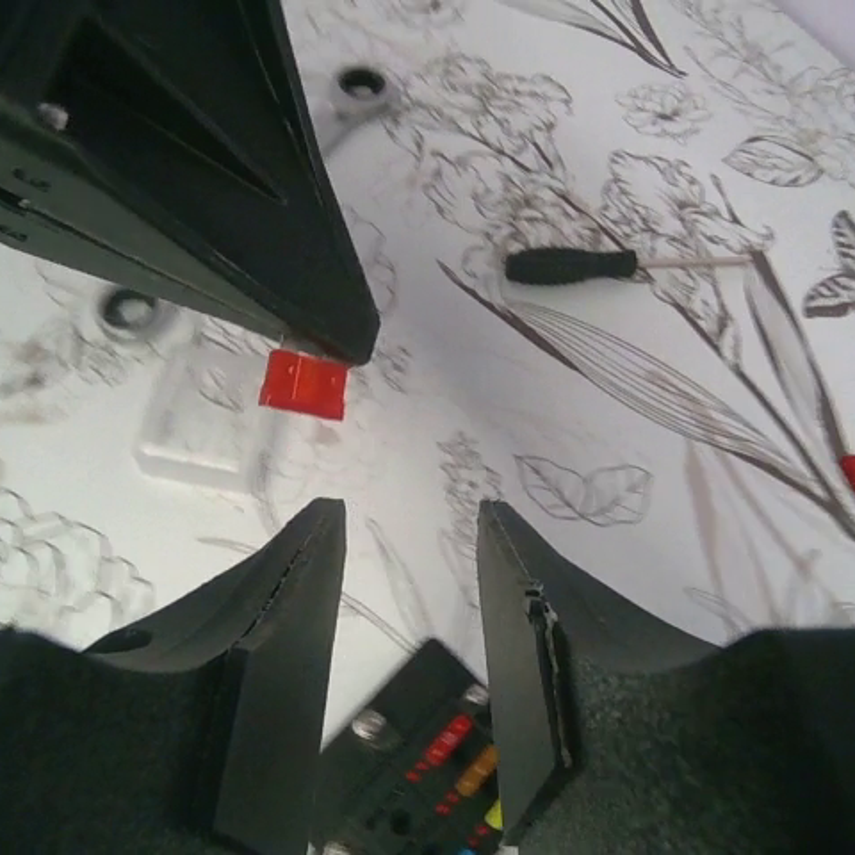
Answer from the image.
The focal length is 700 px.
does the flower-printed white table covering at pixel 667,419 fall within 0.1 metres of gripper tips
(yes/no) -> no
